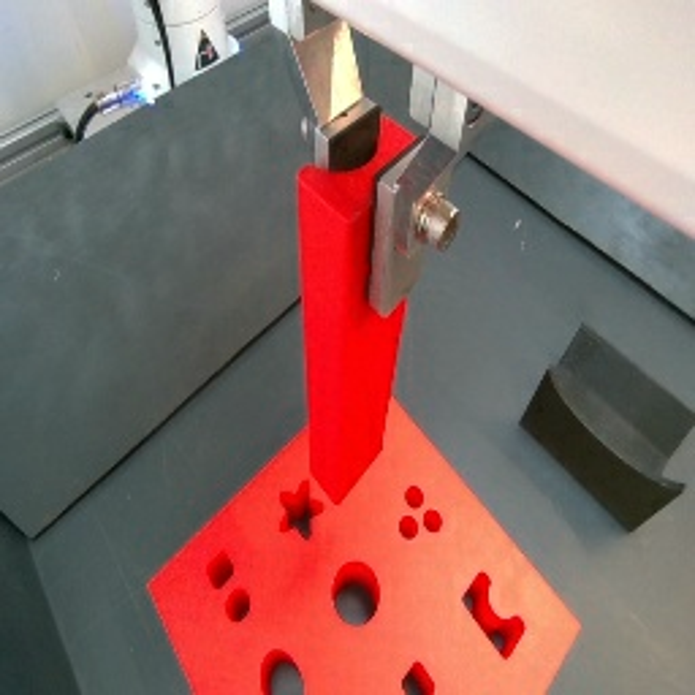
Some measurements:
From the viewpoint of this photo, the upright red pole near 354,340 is 16 centimeters away.
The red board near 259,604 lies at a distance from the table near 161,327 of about 21 centimeters.
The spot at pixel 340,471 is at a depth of 21 centimeters.
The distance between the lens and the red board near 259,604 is 31 centimeters.
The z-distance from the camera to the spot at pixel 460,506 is 35 centimeters.
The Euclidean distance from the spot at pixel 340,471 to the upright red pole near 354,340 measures 7 centimeters.
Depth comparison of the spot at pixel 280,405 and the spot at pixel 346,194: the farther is the spot at pixel 280,405.
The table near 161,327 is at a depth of 41 centimeters.
